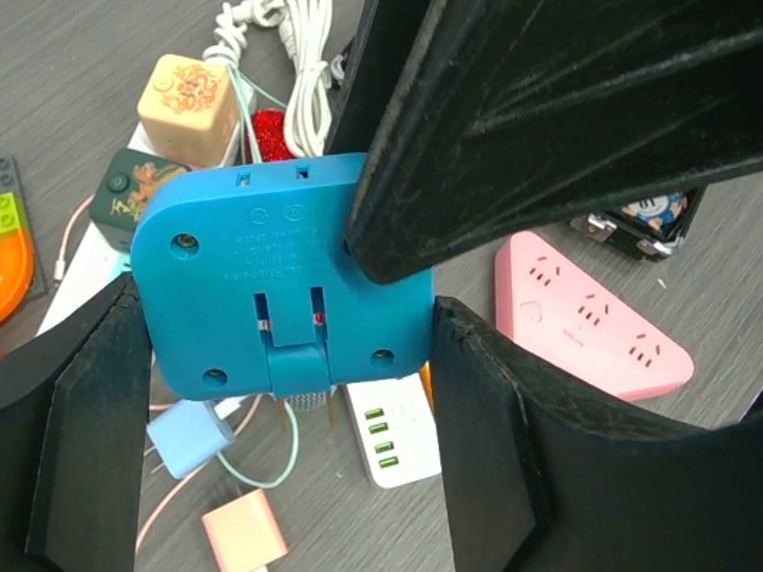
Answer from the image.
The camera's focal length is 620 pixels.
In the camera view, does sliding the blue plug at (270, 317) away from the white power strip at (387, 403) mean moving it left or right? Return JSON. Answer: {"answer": "left"}
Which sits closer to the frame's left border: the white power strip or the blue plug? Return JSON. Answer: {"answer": "the blue plug"}
